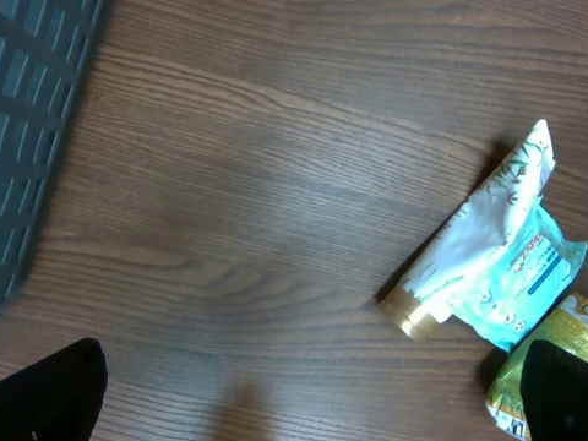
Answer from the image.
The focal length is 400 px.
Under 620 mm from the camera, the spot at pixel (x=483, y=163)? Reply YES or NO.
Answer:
YES
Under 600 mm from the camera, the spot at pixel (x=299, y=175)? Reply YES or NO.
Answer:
YES
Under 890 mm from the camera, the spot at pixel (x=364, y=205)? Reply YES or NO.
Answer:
YES
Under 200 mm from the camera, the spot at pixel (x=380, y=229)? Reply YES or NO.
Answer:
NO
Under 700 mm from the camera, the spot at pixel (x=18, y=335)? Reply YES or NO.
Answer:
YES
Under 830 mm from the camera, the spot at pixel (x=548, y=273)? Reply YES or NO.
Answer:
YES
